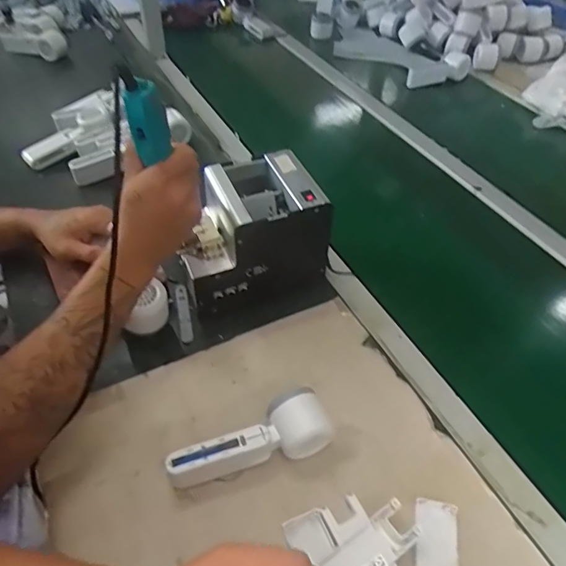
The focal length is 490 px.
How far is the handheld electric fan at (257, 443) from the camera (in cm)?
49.8
